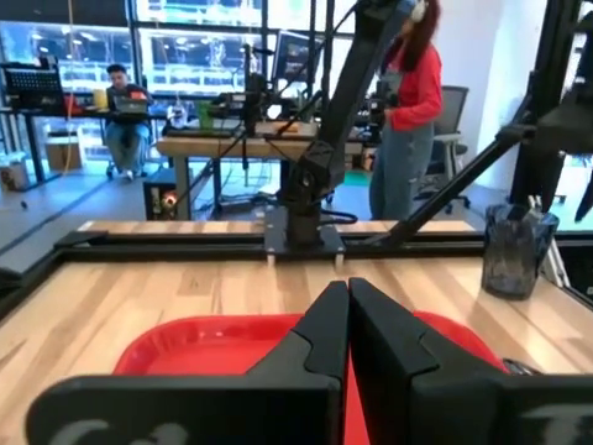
What is the distance between the spot at pixel [66, 343] and the spot at pixel [468, 125], measured point to point?
A. 4.06 m
B. 8.23 m
A
What's the distance to the spot at pixel [141, 166] from the camera position?
A. 2.02 m
B. 15.11 m
C. 3.95 m
D. 7.72 m
C
The spot at pixel [371, 404] is how far from the camera?
A. 0.04 m
B. 0.02 m
C. 0.08 m
C
Hey, which is nearer the camera, the spot at pixel [21, 58] or the spot at pixel [66, 343]?
A. the spot at pixel [21, 58]
B. the spot at pixel [66, 343]
B
Tell me the distance from the camera to the spot at pixel [200, 19].
A. 6.11 m
B. 3.92 m
B
How far off is the spot at pixel [120, 193] from whoever took this picture?
A. 3.80 m
B. 1.90 m
A
